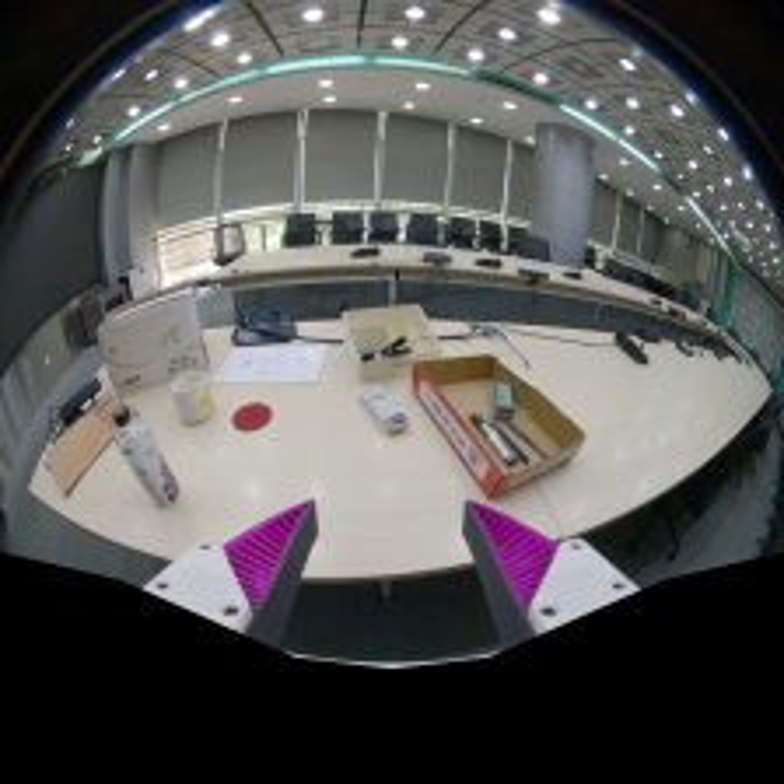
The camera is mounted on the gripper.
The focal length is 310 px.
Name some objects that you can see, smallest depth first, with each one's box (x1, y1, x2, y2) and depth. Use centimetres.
1. white bottle: [112, 406, 178, 508]; 38.0 cm
2. white paper cup: [172, 371, 214, 424]; 53.9 cm
3. red round coaster: [231, 402, 273, 430]; 60.1 cm
4. white box: [98, 290, 210, 399]; 60.5 cm
5. white remote control: [360, 385, 410, 434]; 65.0 cm
6. green small box: [494, 382, 514, 420]; 66.6 cm
7. orange cardboard box: [413, 357, 584, 497]; 73.4 cm
8. white box: [343, 304, 441, 382]; 77.8 cm
9. white paper sheet: [214, 343, 326, 385]; 79.3 cm
10. black office chair: [602, 259, 626, 284]; 315.6 cm
11. black office chair: [518, 234, 550, 262]; 320.4 cm
12. black office chair: [284, 214, 322, 248]; 418.0 cm
13. black office chair: [332, 214, 364, 245]; 447.1 cm
14. black office chair: [368, 210, 399, 242]; 469.6 cm
15. black office chair: [406, 214, 441, 245]; 477.0 cm
16. black office chair: [448, 217, 476, 248]; 508.1 cm
17. black office chair: [480, 220, 504, 252]; 540.1 cm

